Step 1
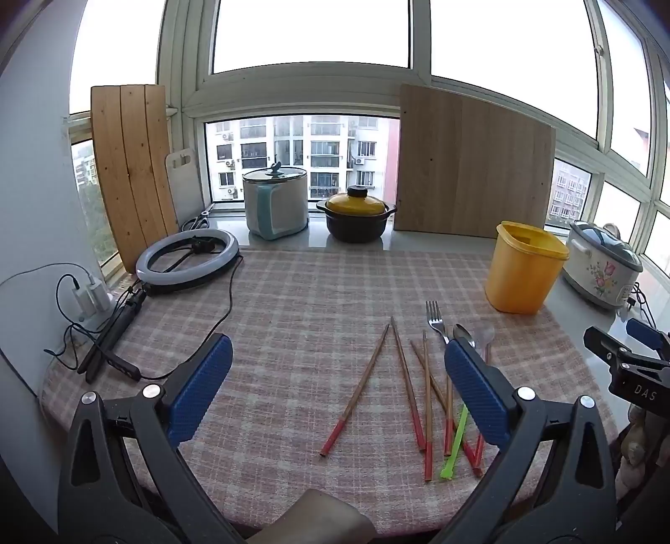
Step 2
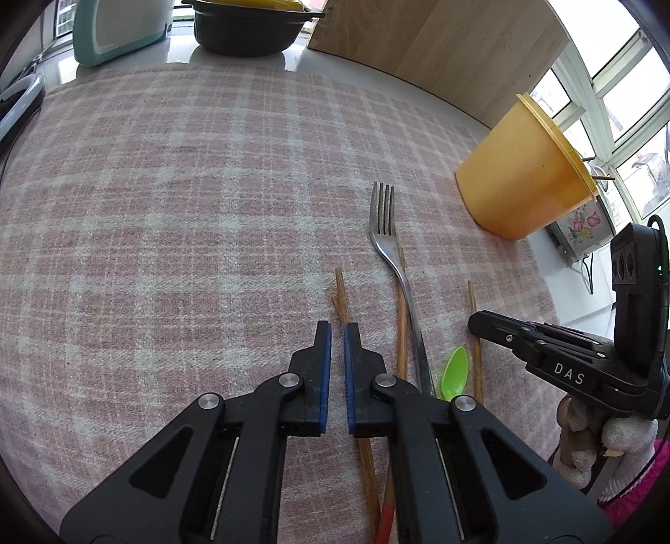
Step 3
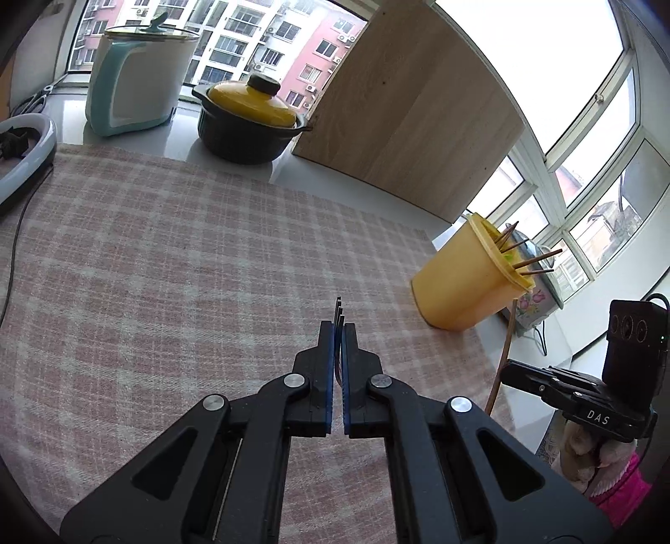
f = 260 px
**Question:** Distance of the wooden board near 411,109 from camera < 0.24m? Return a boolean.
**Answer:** False

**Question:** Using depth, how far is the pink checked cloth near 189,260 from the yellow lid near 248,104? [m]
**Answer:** 0.223

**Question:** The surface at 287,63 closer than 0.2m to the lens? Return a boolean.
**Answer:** False

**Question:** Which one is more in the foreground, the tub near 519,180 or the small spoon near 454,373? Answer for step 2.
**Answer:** small spoon

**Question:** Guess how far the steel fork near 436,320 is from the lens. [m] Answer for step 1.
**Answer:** 0.394

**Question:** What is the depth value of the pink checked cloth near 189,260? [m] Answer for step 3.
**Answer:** 0.206

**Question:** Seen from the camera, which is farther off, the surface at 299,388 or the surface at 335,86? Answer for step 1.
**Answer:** surface at 335,86

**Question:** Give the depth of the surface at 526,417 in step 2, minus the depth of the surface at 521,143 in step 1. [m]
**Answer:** -0.396

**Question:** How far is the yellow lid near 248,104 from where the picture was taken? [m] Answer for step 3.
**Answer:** 0.282

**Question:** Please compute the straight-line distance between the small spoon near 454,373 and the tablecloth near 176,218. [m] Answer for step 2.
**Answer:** 0.210

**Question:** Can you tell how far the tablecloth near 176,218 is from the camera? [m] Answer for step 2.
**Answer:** 0.132

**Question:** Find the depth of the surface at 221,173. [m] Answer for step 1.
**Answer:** 0.781

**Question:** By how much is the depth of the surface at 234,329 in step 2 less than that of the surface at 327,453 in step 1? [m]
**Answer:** 0.089

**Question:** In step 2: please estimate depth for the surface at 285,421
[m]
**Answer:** 0.060

